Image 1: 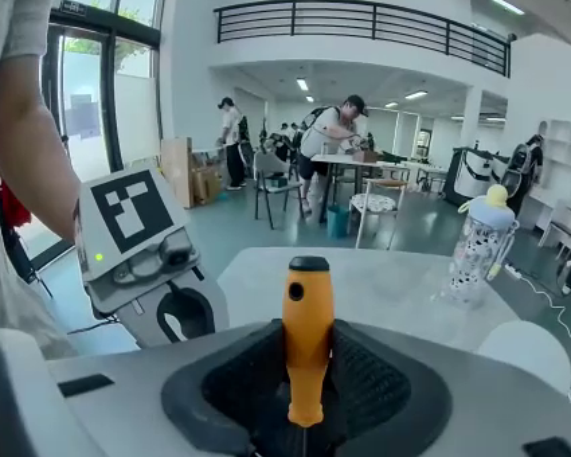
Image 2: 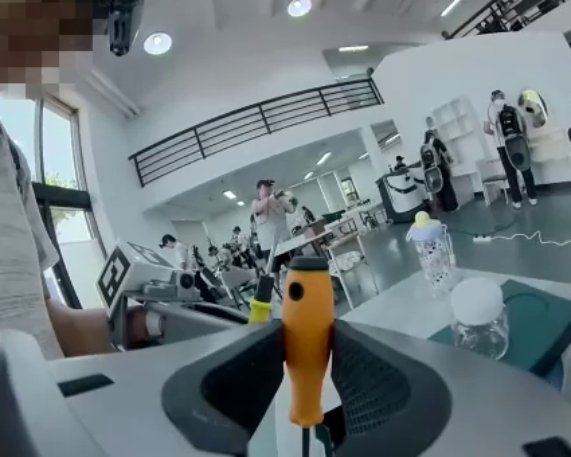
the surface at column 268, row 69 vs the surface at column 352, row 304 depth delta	5.6ft
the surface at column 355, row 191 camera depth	17.7ft
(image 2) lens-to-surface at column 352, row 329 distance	0.3ft
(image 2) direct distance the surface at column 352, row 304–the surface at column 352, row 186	13.4ft
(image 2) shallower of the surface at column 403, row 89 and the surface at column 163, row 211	The surface at column 403, row 89
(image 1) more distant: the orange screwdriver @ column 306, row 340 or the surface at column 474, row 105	The surface at column 474, row 105
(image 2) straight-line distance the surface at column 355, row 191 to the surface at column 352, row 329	18.9ft
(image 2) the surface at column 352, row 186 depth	17.8ft
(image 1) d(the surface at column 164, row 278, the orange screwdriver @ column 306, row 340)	0.4ft
